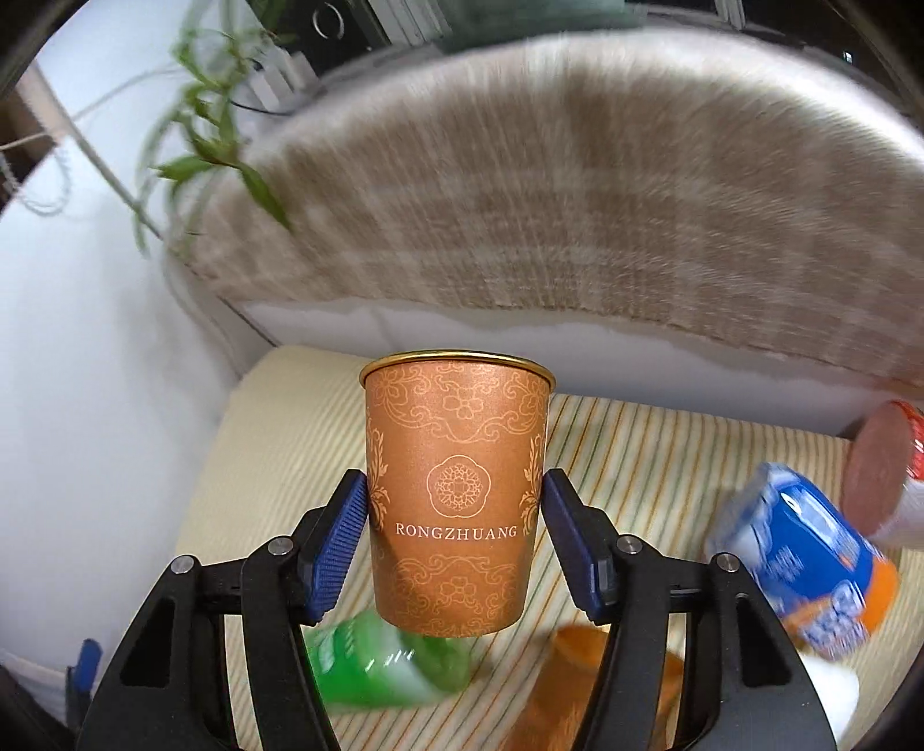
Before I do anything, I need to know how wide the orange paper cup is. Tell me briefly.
Somewhere near 5.3 centimetres.
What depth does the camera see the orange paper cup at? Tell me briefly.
Roughly 9.4 centimetres.
